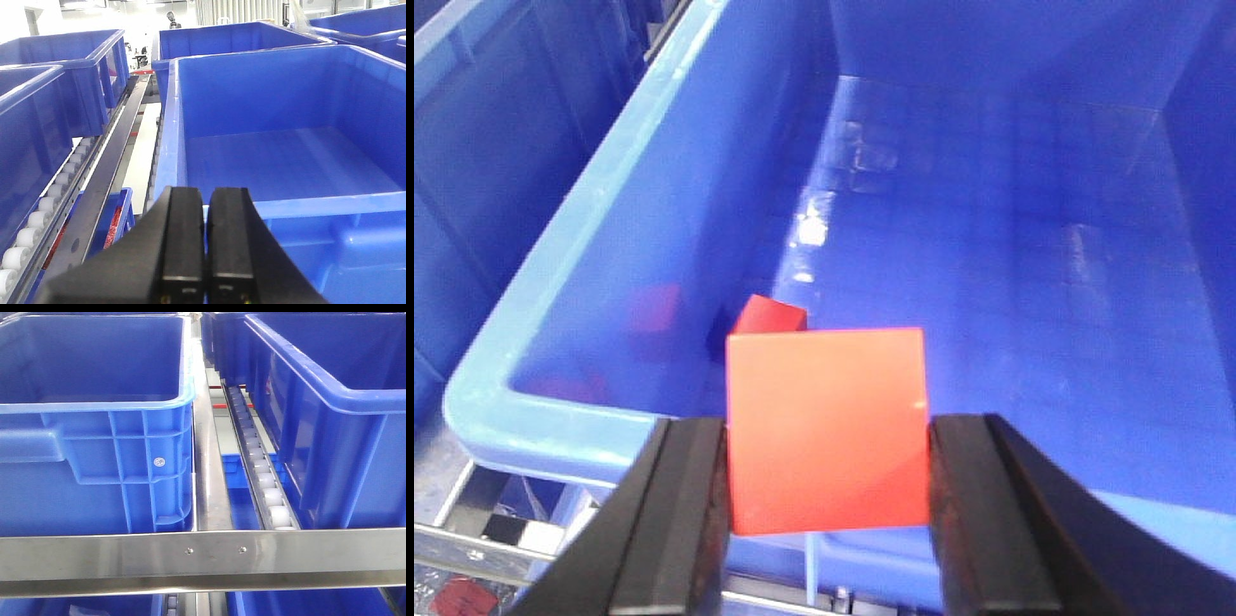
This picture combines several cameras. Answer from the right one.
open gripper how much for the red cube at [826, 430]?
1.3 in
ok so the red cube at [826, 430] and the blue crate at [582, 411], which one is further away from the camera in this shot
The blue crate
